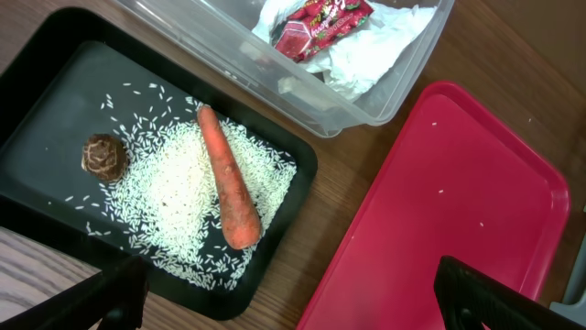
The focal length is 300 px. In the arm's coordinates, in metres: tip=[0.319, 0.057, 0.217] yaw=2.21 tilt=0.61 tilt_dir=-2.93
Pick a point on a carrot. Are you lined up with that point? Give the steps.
Carrot: pixel (230, 184)
Spot straight below the gripper: (236, 219)
Gap right in the picture ≈ -0.006 m
Gap up in the picture ≈ 0.033 m
Picture right, in the arm's axes = (cos(yaw), sin(yaw)) = (cos(2.21), sin(2.21)) = (-0.597, 0.803)
Picture up, in the arm's axes = (-sin(yaw), cos(yaw)) = (-0.803, -0.597)
Move = gap right * picture right + gap up * picture up = -0.006 * (-0.597, 0.803) + 0.033 * (-0.803, -0.597) = (-0.023, -0.025) m
New position = tip + move = (0.319, 0.057) + (-0.023, -0.025) = (0.296, 0.032) m
Length of the move = sqrt((-0.023)^2 + (-0.025)^2) = 0.034 m
Lined up (within 0.02 m)? 0.034 >= 0.02, so no
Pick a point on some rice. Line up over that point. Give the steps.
Rice: pixel (175, 196)
Spot straight below the gripper: (236, 219)
Gap right in the picture ≈ -0.057 m
Gap up in the picture ≈ 0.021 m
Picture right, in the arm's axes = (cos(yaw), sin(yaw)) = (cos(2.21), sin(2.21)) = (-0.597, 0.803)
Picture up, in the arm's axes = (-sin(yaw), cos(yaw)) = (-0.803, -0.597)
Move = gap right * picture right + gap up * picture up = -0.057 * (-0.597, 0.803) + 0.021 * (-0.803, -0.597) = (0.017, -0.058) m
New position = tip + move = (0.319, 0.057) + (0.017, -0.058) = (0.336, -0.001) m
Length of the move = sqrt(0.017^2 + (-0.058)^2) = 0.060 m
Already lined up (within 0.02 m)? 0.060 >= 0.02, so no
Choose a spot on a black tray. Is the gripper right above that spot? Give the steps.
Black tray: pixel (55, 102)
Spot straight below the gripper: (236, 219)
Gap right in the picture ≈ -0.166 m
Gap up in the picture ≈ 0.107 m
Picture right, in the arm's axes = (cos(yaw), sin(yaw)) = (cos(2.21), sin(2.21)) = (-0.597, 0.803)
Picture up, in the arm's axes = (-sin(yaw), cos(yaw)) = (-0.803, -0.597)
Move = gap right * picture right + gap up * picture up = -0.166 * (-0.597, 0.803) + 0.107 * (-0.803, -0.597) = (0.013, -0.197) m
New position = tip + move = (0.319, 0.057) + (0.013, -0.197) = (0.332, -0.140) m
Length of the move = sqrt(0.013^2 + (-0.197)^2) = 0.197 m
Lined up (within 0.02 m)? 0.197 >= 0.02, so no
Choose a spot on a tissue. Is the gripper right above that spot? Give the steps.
Tissue: pixel (366, 55)
Spot straight below the gripper: (236, 219)
Gap right in the picture ≈ 0.127 m
Gap up in the picture ≈ 0.167 m
Picture right, in the arm's axes = (cos(yaw), sin(yaw)) = (cos(2.21), sin(2.21)) = (-0.597, 0.803)
Picture up, in the arm's axes = (-sin(yaw), cos(yaw)) = (-0.803, -0.597)
Move = gap right * picture right + gap up * picture up = 0.127 * (-0.597, 0.803) + 0.167 * (-0.803, -0.597) = (-0.210, 0.002) m
New position = tip + move = (0.319, 0.057) + (-0.210, 0.002) = (0.109, 0.059) m
Length of the move = sqrt((-0.210)^2 + 0.002^2) = 0.210 m
Lined up (within 0.02 m)? 0.210 >= 0.02, so no
